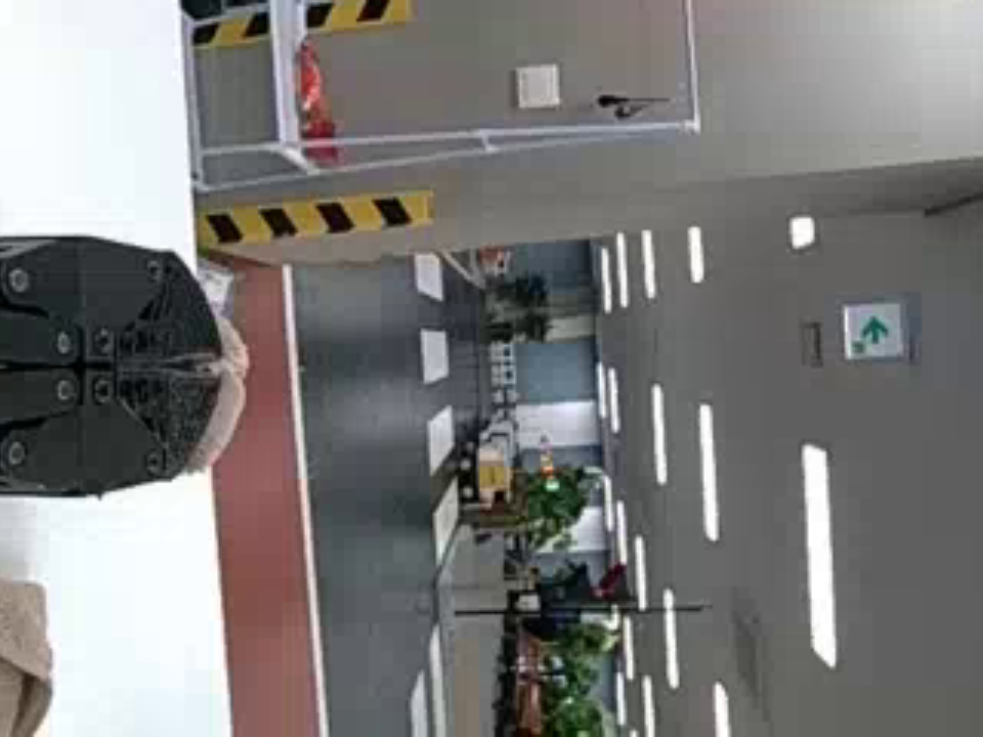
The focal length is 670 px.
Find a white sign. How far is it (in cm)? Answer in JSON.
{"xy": [873, 320], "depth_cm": 274.9}
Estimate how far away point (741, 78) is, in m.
1.904
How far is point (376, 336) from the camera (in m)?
4.824
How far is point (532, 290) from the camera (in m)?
13.319
